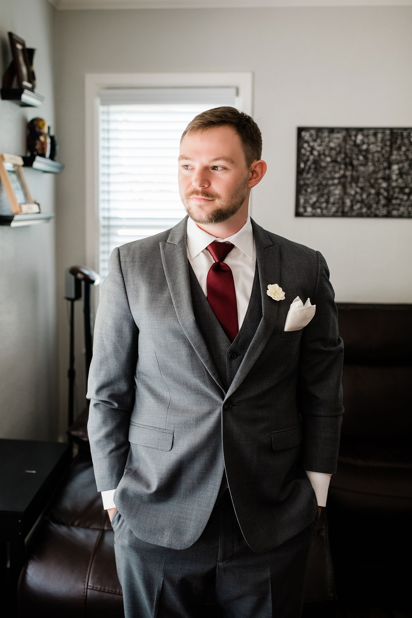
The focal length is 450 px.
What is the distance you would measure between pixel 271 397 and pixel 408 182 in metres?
2.17

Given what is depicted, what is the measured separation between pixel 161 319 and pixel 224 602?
26.6 inches

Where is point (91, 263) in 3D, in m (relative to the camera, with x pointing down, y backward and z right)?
(-0.29, -2.87, -0.73)

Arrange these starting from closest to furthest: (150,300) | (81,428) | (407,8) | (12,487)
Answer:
(150,300) → (12,487) → (81,428) → (407,8)

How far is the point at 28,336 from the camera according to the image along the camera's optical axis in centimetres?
245

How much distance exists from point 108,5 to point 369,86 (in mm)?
1583

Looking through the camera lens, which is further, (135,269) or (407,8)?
(407,8)

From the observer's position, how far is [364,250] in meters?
2.79

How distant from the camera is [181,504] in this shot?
1.05m

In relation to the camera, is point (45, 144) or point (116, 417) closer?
point (116, 417)

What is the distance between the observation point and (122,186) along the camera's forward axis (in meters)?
2.82

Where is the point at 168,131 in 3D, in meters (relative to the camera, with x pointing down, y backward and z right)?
(-1.08, -2.76, -0.23)

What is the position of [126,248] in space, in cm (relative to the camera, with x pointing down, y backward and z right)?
(-15, -114, -20)

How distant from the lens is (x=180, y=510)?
1.04 metres

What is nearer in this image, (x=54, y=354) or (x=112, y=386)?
(x=112, y=386)

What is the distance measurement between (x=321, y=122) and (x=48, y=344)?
2.10 meters

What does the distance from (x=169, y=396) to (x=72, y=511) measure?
3.34ft

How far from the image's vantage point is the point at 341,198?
8.96 feet

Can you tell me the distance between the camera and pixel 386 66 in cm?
263

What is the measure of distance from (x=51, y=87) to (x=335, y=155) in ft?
5.69

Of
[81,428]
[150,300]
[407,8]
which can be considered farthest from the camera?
[407,8]

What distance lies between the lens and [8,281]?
7.23 ft

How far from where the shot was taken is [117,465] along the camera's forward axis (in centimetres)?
110
